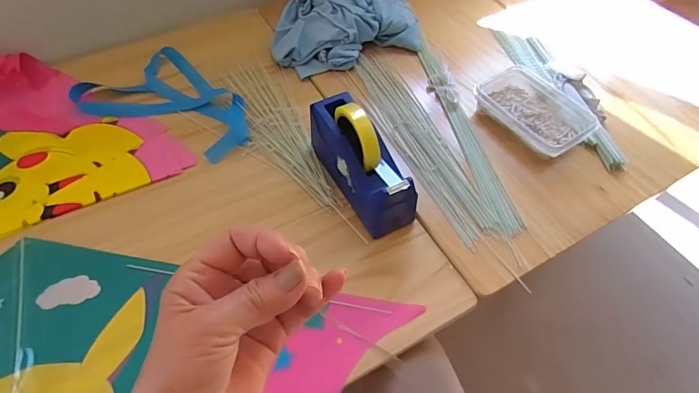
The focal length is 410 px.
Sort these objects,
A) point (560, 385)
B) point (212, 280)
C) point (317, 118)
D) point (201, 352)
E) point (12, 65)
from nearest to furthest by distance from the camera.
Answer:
point (201, 352) → point (212, 280) → point (317, 118) → point (12, 65) → point (560, 385)

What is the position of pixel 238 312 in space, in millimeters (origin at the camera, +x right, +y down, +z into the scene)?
(-58, 61, 213)

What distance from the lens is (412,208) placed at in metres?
0.558

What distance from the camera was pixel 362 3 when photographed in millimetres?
786

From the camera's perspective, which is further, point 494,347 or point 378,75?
point 494,347

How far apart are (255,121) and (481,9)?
555 mm

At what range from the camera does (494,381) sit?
94.3 centimetres

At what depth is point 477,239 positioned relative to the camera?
566mm

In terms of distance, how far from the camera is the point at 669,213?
1.208 metres

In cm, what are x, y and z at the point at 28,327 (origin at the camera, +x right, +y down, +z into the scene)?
(-39.3, 16.0, 49.9)

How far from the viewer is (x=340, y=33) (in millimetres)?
763

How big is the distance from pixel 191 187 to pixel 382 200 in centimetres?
30.4

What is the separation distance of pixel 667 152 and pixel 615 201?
12.9 cm

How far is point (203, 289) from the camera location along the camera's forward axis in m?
0.232

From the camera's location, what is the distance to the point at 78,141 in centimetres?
66.9

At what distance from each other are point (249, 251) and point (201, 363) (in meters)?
0.066

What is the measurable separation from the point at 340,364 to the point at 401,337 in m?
0.082

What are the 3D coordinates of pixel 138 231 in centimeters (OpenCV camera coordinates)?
(-30.2, 5.0, 58.2)

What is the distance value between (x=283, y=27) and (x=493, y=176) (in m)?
0.485

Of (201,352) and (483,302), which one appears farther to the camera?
(483,302)

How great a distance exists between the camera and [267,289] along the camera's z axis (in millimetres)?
221

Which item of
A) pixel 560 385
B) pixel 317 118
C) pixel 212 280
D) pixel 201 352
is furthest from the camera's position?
pixel 560 385

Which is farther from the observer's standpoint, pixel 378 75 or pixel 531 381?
pixel 531 381
